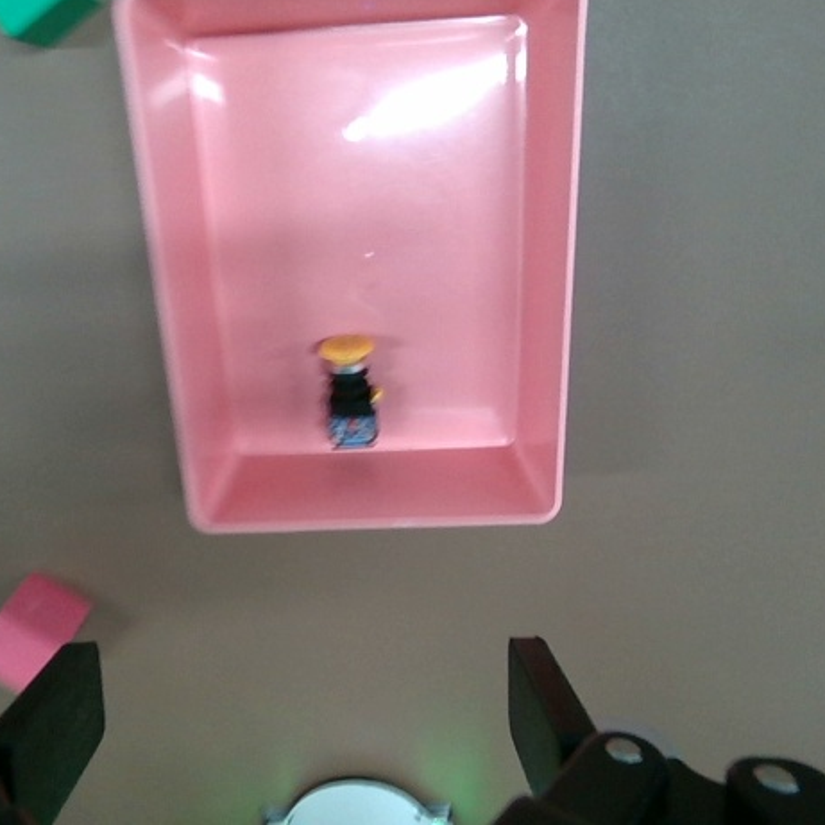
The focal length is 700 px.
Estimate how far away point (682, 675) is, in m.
0.606
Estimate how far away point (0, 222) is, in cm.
49.4
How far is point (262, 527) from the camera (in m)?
0.458
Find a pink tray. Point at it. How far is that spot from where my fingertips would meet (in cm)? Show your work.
Where the fingertips would meet: pixel (305, 650), depth ≈ 16.4 cm
Pink tray: pixel (357, 136), depth ≈ 46.4 cm
Forward = object depth - fingertip depth = 46.4 - 16.4 = 30.0 cm
Right of the fingertips ≈ 1.5 cm
Down from the fingertips ≈ -23.5 cm
Straight-line distance = √(forward² + right² + down²) = √(30.0² + 1.5² + (-23.5)²) = 38.1 cm
